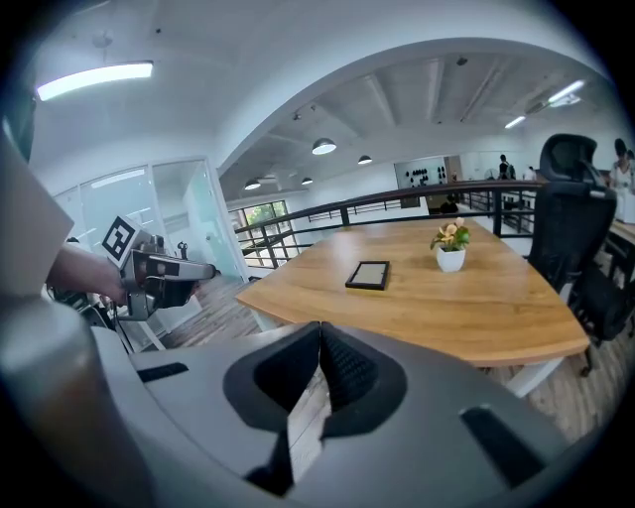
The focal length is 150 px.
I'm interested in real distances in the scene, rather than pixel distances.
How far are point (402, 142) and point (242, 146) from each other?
5.181m

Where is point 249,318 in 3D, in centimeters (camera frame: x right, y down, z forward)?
(-80.1, 81.4, 158.4)

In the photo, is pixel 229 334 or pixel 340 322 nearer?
pixel 340 322

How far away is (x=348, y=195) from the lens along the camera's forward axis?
606.2 centimetres

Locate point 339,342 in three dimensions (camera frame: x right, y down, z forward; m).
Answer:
(0.013, 0.055, 0.080)

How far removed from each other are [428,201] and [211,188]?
5945 millimetres

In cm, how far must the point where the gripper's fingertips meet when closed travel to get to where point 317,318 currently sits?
25.8

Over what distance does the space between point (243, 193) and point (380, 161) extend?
5078 mm

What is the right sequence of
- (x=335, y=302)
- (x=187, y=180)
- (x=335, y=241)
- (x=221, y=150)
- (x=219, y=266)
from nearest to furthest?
(x=335, y=302)
(x=335, y=241)
(x=221, y=150)
(x=187, y=180)
(x=219, y=266)

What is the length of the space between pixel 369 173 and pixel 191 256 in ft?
21.174

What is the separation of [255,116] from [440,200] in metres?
5.576

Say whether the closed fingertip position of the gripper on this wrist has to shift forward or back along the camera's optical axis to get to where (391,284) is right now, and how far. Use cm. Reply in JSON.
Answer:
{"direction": "forward", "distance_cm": 27.9}

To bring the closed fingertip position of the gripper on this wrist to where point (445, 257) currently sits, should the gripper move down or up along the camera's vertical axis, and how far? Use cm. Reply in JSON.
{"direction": "up", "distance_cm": 3.2}

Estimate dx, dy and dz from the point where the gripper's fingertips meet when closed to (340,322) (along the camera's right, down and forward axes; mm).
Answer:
(58, 109, 203)

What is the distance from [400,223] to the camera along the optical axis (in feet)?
3.051

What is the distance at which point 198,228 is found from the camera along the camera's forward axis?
9.041ft

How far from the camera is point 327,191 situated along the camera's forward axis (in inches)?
252.47

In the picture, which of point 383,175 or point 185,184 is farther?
point 383,175

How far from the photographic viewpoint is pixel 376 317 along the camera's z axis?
0.295 m

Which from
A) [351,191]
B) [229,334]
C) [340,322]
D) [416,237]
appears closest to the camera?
[340,322]

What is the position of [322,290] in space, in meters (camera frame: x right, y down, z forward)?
(0.016, 0.123, 0.448)

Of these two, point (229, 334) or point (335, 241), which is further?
point (229, 334)

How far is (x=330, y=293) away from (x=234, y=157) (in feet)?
8.524

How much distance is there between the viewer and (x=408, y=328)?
0.243m

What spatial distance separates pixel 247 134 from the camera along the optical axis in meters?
1.536

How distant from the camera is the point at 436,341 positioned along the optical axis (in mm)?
196

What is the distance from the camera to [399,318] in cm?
27.3
